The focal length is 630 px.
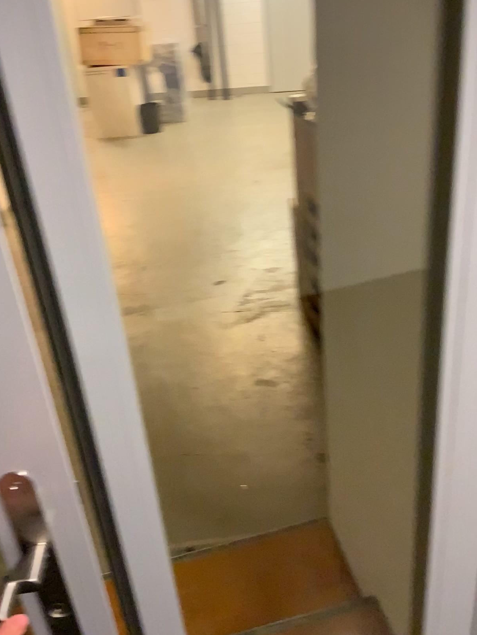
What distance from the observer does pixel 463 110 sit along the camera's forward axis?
0.71m

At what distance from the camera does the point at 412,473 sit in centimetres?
124

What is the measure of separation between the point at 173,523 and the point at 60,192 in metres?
1.98

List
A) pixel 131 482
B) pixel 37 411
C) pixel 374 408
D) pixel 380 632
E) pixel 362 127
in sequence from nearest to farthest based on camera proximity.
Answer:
pixel 37 411 < pixel 131 482 < pixel 362 127 < pixel 374 408 < pixel 380 632

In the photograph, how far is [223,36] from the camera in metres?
2.63

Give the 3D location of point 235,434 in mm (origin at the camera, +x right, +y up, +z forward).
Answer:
(-14, -521, 2824)

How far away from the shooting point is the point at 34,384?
25.0 inches

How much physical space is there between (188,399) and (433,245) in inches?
85.6

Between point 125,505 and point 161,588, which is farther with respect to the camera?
point 161,588

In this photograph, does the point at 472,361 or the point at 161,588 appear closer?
the point at 472,361

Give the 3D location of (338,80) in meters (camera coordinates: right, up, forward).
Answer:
(0.18, 0.43, 1.12)

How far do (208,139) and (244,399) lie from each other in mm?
1227

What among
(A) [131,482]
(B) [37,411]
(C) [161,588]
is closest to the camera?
(B) [37,411]

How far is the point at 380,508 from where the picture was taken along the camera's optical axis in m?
1.55

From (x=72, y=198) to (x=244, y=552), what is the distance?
1.80 metres

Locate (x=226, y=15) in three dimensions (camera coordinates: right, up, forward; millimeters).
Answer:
(-50, 1266, 2586)

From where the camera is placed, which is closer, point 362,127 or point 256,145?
point 362,127

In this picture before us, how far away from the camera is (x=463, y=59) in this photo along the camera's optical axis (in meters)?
0.68

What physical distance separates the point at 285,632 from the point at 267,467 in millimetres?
942

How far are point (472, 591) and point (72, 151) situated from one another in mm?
996

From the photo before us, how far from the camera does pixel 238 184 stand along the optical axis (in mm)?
2949

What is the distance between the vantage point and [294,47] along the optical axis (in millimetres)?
2650

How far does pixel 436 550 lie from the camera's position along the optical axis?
108cm
